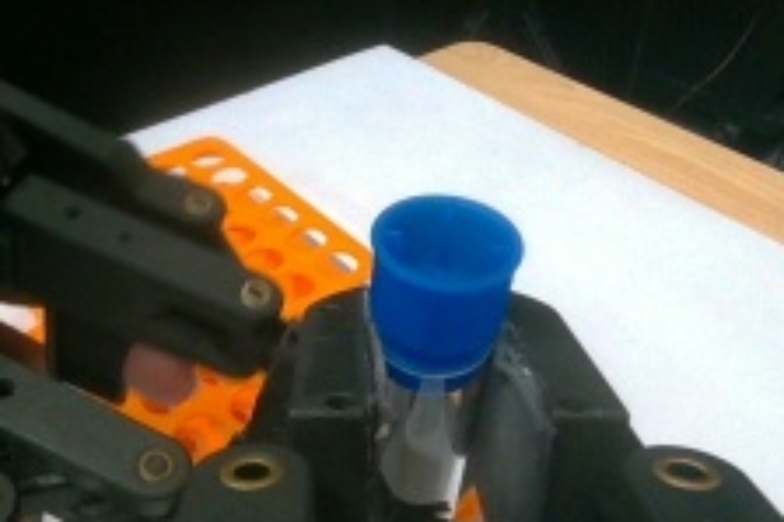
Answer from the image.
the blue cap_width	1.3 cm
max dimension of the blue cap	1.8 cm
